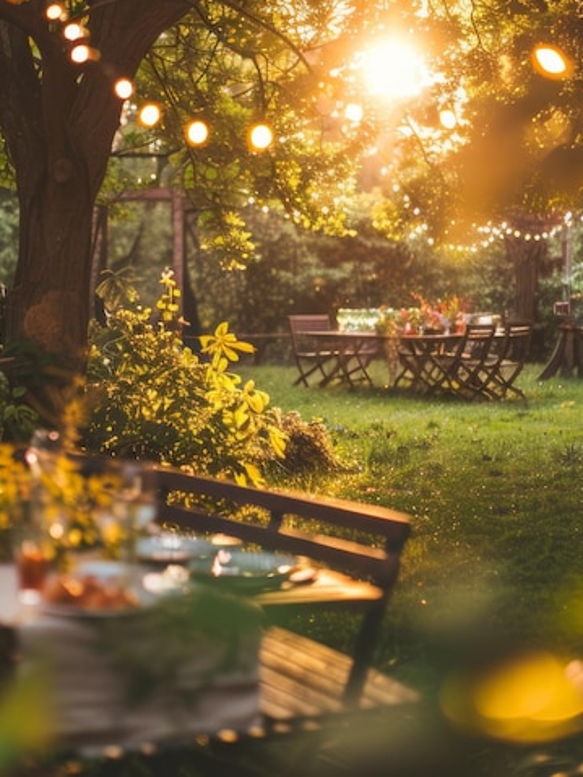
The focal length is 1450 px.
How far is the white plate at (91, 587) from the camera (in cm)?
295.1
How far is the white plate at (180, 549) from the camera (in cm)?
417.6
